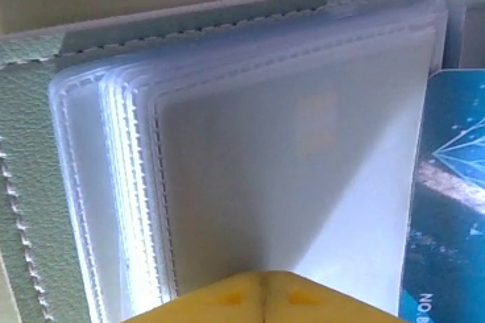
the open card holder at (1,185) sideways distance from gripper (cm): 3.6 to the left
